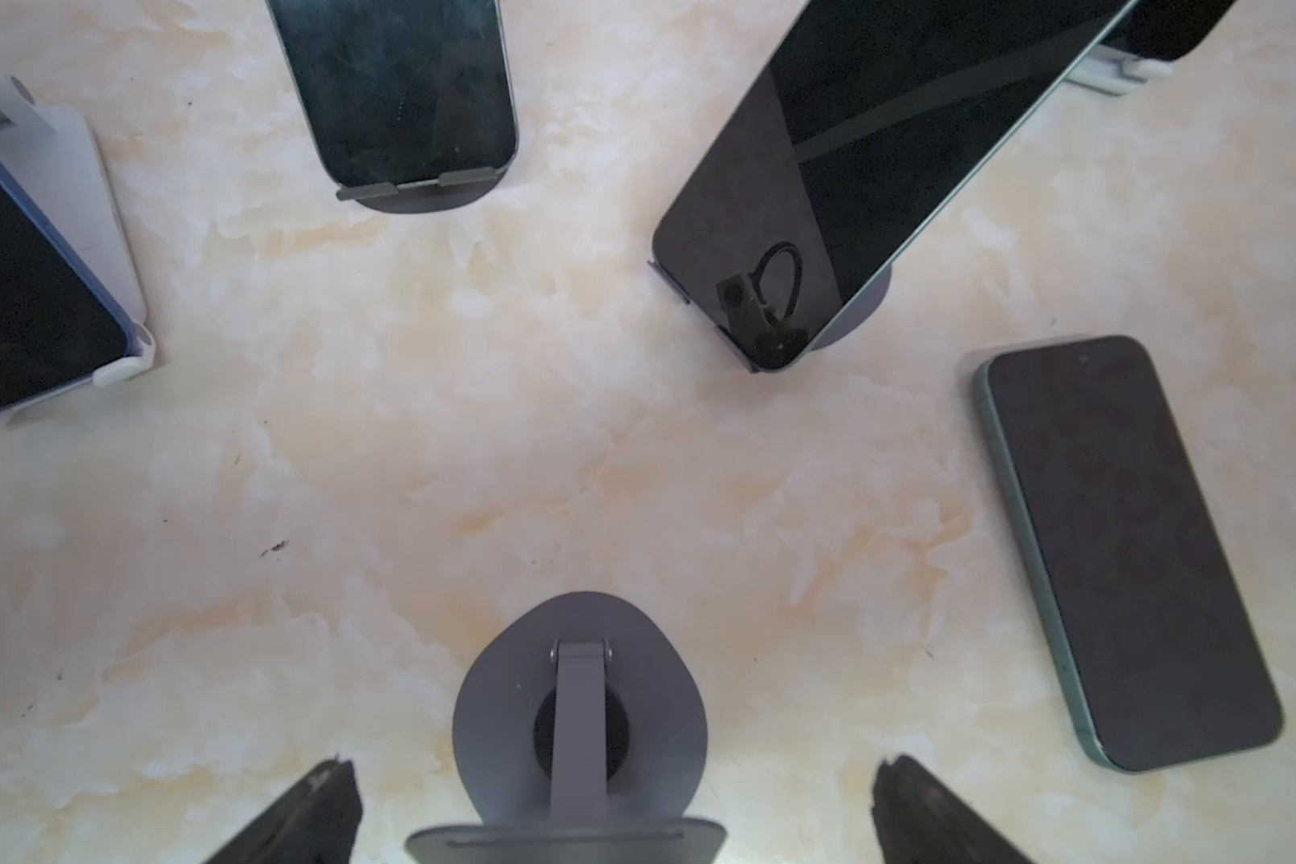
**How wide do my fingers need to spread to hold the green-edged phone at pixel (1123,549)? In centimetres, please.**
7.5 centimetres

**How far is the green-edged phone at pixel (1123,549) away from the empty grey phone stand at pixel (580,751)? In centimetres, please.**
20.9 centimetres

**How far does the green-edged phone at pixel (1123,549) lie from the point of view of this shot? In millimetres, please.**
199 millimetres

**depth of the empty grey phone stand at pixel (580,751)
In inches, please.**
6.1 inches

